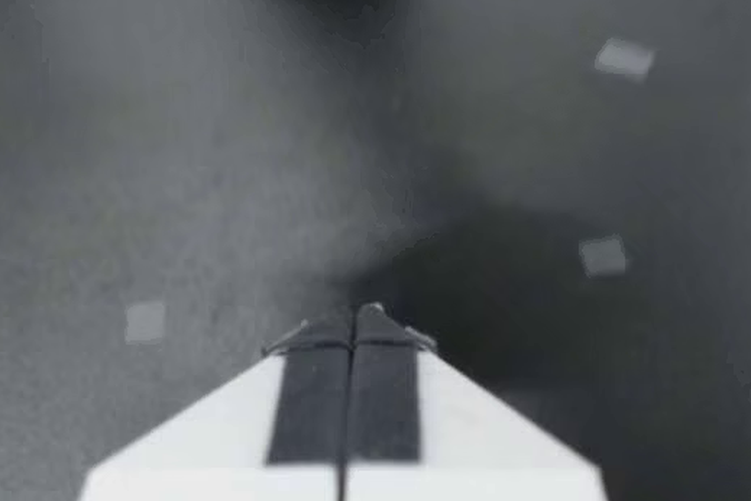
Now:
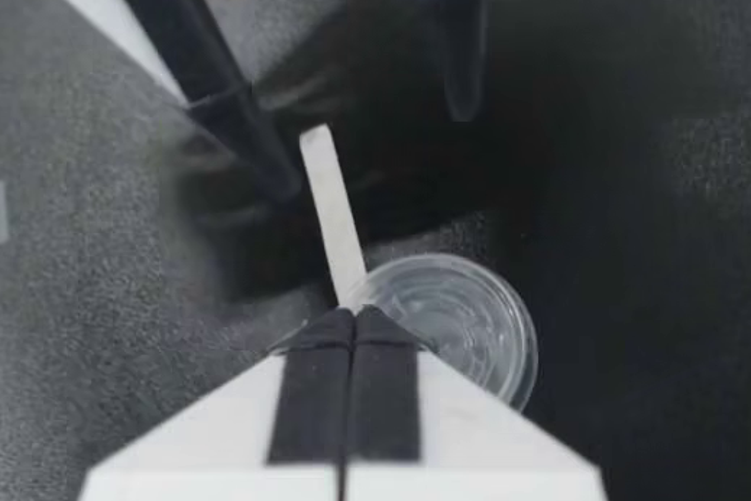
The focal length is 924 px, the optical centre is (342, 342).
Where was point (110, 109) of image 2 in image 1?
[242, 272]
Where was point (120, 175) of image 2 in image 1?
[243, 312]
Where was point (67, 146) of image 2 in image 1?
[210, 289]
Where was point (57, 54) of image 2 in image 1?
[211, 233]
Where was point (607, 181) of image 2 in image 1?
[538, 367]
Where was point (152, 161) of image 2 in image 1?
[265, 308]
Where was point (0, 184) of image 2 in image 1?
[162, 303]
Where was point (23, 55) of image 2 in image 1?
[189, 229]
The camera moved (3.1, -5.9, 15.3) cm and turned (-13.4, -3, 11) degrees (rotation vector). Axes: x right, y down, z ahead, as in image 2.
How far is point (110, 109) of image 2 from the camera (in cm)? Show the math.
In image 1: (242, 272)
Lens distortion: small
Without the rotation = (242, 272) rotated by (13.4, 3, -11) degrees = (254, 66)
Disparity in x = 254 - 110 = 144 px
Pixels from centre = 254 - 342 = -88 px
Depth = (focal length × move right - pixels from centre × move ahead) / disparity = (924 × 3.1 - (-88) × 15.3) / 144 = (2864.4 - (-1346.4)) / 144 = 4210.8 / 144 = 29.2 cm
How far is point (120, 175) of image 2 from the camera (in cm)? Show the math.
In image 1: (243, 312)
Lens distortion: small
Without the rotation = (243, 312) rotated by (13.4, 3, -11) degrees = (264, 108)
Disparity in x = 264 - 120 = 144 px
Pixels from centre = 264 - 342 = -78 px
Depth = (focal length × move right - pixels from centre × move ahead) / disparity = (924 × 3.1 - (-78) × 15.3) / 144 = (2864.4 - (-1193.4)) / 144 = 4057.8 / 144 = 28.2 cm
